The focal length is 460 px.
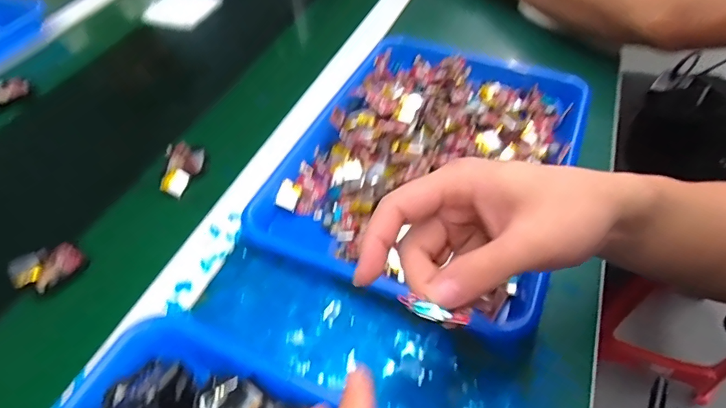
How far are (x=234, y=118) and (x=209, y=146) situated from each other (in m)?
0.138

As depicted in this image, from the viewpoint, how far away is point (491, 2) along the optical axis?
66.4cm

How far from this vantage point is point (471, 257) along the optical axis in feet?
0.737

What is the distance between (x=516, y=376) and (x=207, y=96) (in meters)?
1.607

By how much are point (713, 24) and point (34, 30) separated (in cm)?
82.7

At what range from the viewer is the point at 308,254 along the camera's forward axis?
36.9cm

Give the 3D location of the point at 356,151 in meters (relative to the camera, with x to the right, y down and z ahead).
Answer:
(-0.006, -0.050, 0.434)

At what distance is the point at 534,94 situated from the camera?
49.8 centimetres

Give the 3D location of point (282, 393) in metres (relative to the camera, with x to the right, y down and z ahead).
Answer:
(-0.052, 0.124, 0.297)

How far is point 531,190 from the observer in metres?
0.225

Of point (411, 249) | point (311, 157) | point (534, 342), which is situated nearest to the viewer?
point (411, 249)

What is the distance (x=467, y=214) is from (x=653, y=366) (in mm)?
886

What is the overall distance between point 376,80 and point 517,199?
334 mm

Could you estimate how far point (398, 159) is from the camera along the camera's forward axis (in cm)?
39.8

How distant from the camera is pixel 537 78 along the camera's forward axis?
503 mm

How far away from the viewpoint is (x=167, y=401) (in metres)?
0.288

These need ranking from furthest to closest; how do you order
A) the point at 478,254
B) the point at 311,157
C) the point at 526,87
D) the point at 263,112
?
the point at 263,112 > the point at 526,87 > the point at 311,157 > the point at 478,254

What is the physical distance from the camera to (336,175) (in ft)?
1.411

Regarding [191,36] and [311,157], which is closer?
[311,157]

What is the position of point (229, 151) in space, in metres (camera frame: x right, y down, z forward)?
(-0.502, -0.198, 1.708)

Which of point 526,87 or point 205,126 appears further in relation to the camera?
point 205,126

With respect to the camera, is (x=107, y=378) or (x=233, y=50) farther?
(x=233, y=50)

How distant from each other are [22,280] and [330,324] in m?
0.255
